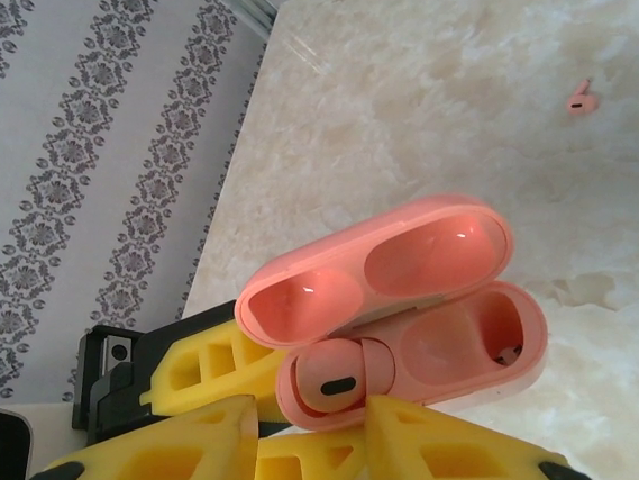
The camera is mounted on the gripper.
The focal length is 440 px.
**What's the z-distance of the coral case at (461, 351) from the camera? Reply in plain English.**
The camera is 96 mm from the coral case at (461, 351).

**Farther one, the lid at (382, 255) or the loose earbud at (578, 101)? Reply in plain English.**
Looks like the loose earbud.

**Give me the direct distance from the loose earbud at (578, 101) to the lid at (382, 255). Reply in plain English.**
roughly 360 mm

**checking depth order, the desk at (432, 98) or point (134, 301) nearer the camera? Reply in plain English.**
Looks like the desk at (432, 98).

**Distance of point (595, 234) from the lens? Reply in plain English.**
The depth is 334 mm.

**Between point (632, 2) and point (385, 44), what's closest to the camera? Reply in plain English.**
Point (632, 2) sits closer.

